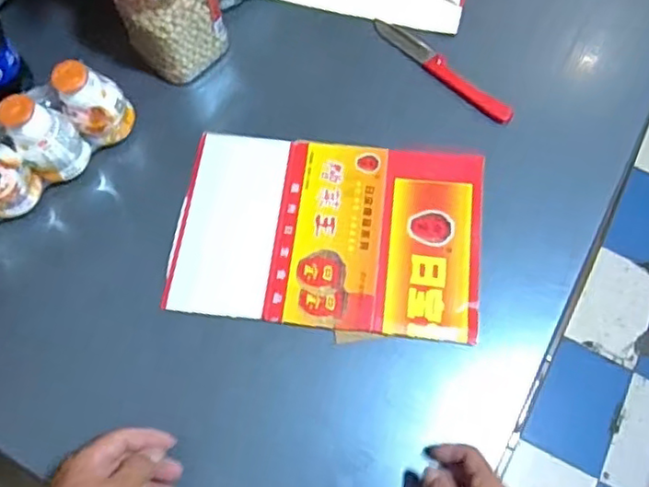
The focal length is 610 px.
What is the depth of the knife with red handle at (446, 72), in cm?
73.2
